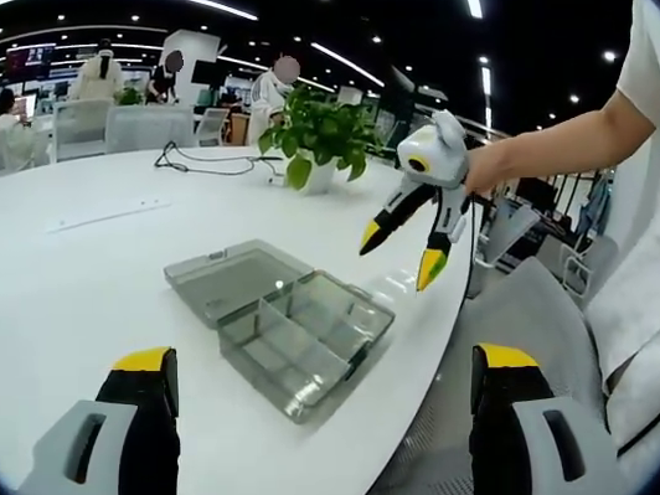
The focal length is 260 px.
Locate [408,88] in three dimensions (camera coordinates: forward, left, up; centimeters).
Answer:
(189.4, -69.7, 136.7)

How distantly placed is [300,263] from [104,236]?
1.127ft

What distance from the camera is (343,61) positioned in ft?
14.500

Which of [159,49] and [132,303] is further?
[159,49]

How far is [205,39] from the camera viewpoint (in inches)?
142.45

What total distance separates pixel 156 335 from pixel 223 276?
115 millimetres

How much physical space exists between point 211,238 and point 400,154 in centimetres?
32.8

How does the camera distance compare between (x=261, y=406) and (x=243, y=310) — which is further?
(x=243, y=310)

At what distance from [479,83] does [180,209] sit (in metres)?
5.363

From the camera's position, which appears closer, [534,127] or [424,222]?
[424,222]

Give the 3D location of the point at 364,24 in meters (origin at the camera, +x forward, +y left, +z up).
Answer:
(3.097, -0.600, 3.639)

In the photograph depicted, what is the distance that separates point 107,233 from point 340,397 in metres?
0.438

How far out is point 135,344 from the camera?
0.651ft

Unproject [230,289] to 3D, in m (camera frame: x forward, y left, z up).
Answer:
(0.285, 0.115, -0.050)

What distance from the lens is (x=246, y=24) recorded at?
345.3 centimetres

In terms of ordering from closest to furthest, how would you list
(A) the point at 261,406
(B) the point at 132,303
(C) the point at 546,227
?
(A) the point at 261,406, (B) the point at 132,303, (C) the point at 546,227

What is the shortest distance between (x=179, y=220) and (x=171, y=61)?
158.11 inches

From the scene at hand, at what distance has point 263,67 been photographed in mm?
4401

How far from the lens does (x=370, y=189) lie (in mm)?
1023

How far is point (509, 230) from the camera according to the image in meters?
1.405

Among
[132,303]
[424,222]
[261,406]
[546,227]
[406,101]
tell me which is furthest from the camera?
[546,227]

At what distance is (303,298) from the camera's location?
322mm

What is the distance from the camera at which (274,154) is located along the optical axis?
1188mm
